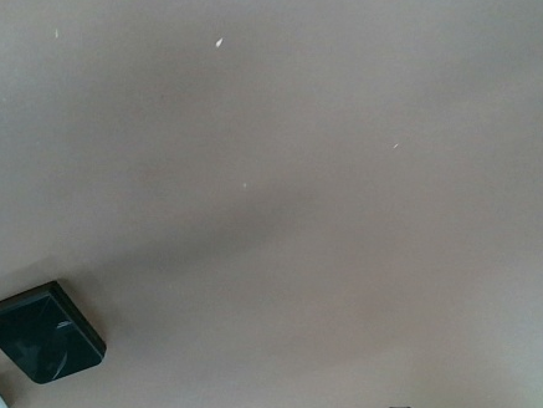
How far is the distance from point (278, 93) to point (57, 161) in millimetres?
160

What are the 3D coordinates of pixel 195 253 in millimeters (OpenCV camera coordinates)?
(-59, 39, 376)

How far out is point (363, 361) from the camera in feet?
1.425

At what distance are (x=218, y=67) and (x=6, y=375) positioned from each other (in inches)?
13.45

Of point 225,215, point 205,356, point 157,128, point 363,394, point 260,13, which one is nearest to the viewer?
point 260,13

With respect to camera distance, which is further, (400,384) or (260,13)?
(400,384)

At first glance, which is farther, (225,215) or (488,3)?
(225,215)

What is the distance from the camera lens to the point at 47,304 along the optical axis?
37.5 cm

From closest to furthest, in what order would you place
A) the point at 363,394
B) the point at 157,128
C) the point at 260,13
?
the point at 260,13, the point at 157,128, the point at 363,394

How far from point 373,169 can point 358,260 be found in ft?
0.256

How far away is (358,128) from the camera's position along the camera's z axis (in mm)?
335

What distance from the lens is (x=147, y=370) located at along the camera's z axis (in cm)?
43.1

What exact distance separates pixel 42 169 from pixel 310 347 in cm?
26.2

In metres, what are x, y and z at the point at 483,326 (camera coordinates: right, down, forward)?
(0.191, 0.110, 0.420)

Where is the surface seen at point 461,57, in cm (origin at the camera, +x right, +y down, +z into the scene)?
(12.3, -9.4, 31.5)

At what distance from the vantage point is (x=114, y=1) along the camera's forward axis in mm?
295

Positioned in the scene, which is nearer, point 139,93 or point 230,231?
point 139,93

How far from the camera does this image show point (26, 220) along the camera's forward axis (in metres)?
0.360

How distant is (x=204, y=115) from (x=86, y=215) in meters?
0.119

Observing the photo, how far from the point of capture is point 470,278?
0.395 metres

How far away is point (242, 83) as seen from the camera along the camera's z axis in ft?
1.047

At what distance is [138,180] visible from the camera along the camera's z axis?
347 mm

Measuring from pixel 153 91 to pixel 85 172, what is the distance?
3.08 inches
